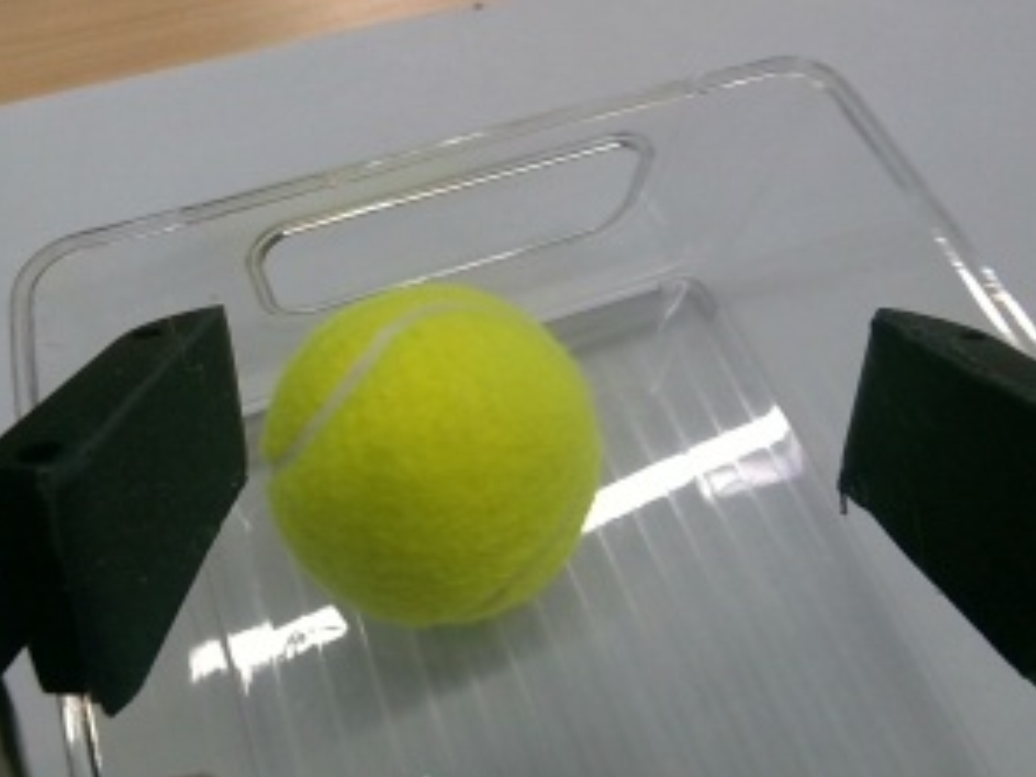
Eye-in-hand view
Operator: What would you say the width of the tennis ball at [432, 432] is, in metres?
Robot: I'd put it at 0.061 m.
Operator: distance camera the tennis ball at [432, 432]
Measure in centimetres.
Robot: It's roughly 12.7 cm from the lens.
